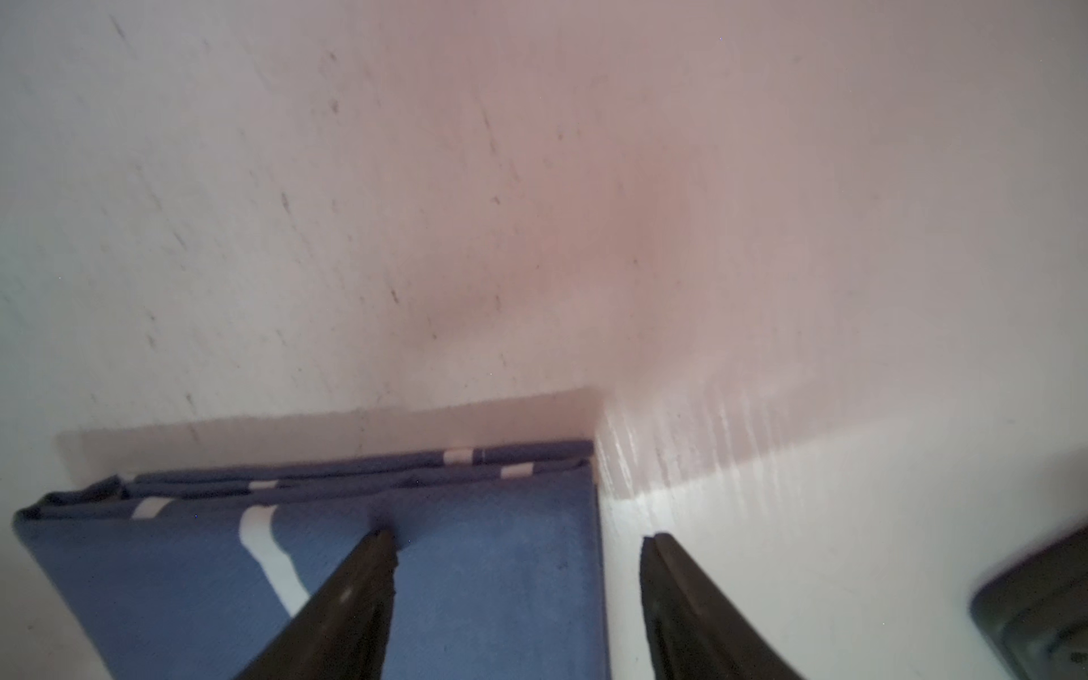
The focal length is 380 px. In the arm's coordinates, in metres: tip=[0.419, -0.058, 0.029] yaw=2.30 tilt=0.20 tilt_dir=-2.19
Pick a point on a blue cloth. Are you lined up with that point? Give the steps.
Blue cloth: pixel (179, 605)
Where the gripper would land: (532, 551)
Gap right in the picture ≈ -0.100 m
Gap up in the picture ≈ -0.023 m
Picture right, in the arm's axes = (cos(yaw), sin(yaw)) = (cos(2.30), sin(2.30)) = (-0.666, 0.746)
Picture up, in the arm's axes = (-sin(yaw), cos(yaw)) = (-0.746, -0.666)
Move = gap right × picture right + gap up × picture up = -0.100 × (-0.666, 0.746) + (-0.023) × (-0.746, -0.666) = (0.084, -0.059) m
Target = tip + move = (0.419, -0.058) + (0.084, -0.059) = (0.503, -0.117) m
Length of the move = √(0.084² + (-0.059)²) = 0.103 m
Lined up (within 0.02 m)? 0.103 ≥ 0.02, so no
